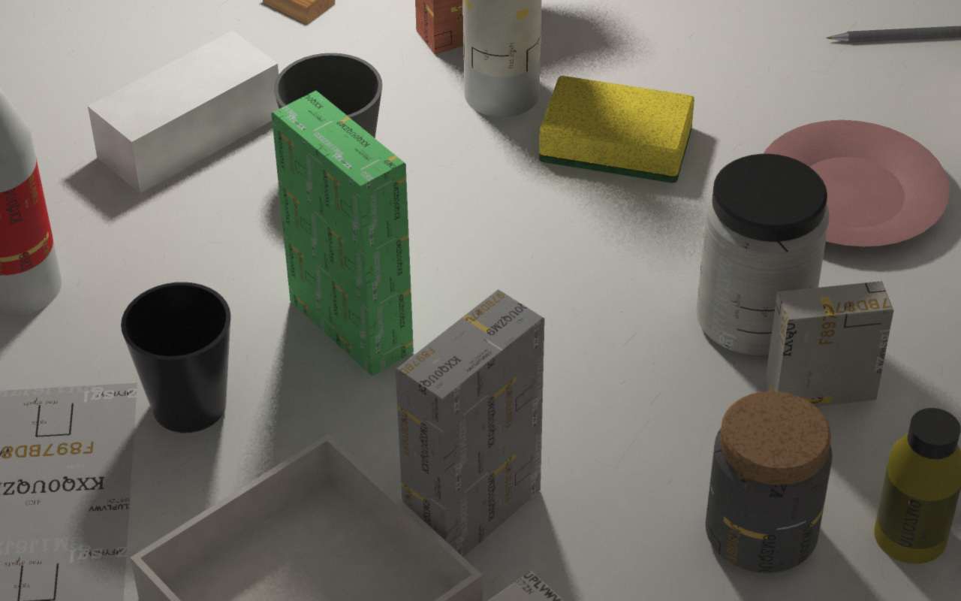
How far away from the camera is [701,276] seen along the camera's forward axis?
139.5 centimetres

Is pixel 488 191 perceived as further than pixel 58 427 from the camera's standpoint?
Yes

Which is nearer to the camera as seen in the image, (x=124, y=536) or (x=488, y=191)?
(x=124, y=536)

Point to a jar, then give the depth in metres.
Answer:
[758,246], 1.330 metres

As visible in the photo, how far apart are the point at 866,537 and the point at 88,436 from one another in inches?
20.33

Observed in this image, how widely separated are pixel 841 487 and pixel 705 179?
311 millimetres

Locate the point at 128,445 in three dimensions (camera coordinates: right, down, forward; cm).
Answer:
(-23.5, 9.6, 135.0)

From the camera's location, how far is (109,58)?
5.401ft

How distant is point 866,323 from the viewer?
1.320 metres

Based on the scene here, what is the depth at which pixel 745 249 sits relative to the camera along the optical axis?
1.333 meters

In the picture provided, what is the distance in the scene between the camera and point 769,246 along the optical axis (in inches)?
52.34

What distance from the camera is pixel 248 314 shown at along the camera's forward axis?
143.7 cm

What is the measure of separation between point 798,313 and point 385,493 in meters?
0.292

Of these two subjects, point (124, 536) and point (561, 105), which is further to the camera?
point (561, 105)

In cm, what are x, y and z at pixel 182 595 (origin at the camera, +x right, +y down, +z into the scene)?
(-18.5, 18.3, 125.8)

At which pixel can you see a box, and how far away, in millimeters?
(344,231), 1318 millimeters

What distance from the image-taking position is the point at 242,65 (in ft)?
5.107

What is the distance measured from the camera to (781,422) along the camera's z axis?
1227mm

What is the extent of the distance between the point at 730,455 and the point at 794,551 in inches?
3.41
